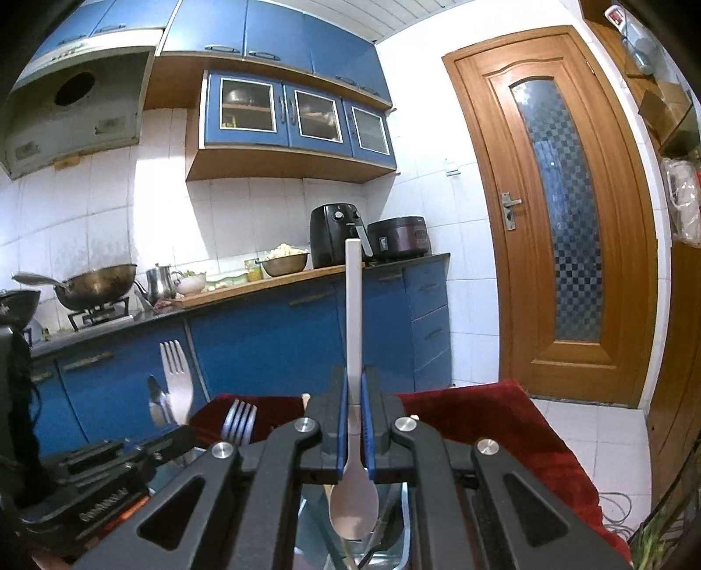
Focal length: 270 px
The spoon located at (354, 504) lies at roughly 9.9 centimetres from the camera.
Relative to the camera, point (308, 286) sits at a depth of 79.7 centimetres.
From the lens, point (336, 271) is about 83.5 centimetres away.
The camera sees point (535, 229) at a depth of 98.7 centimetres.
